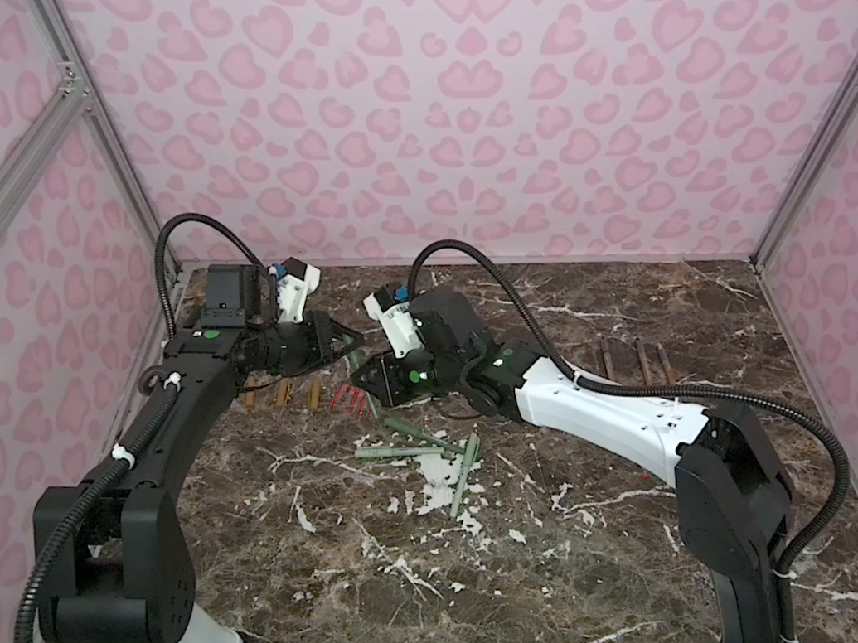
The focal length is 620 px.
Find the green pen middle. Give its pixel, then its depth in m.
(410, 427), 0.996 m
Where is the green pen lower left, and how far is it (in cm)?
(365, 451), 96.5 cm
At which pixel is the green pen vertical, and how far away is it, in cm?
(472, 447), 96.9 cm
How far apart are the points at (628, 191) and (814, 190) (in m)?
0.318
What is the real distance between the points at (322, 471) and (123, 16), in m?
0.730
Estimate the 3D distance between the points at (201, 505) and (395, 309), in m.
0.442
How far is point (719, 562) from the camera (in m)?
0.529
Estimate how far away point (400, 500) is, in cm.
92.0
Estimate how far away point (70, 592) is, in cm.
44.6
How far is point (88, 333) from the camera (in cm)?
100.9
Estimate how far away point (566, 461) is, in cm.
95.4
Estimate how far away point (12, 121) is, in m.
0.834
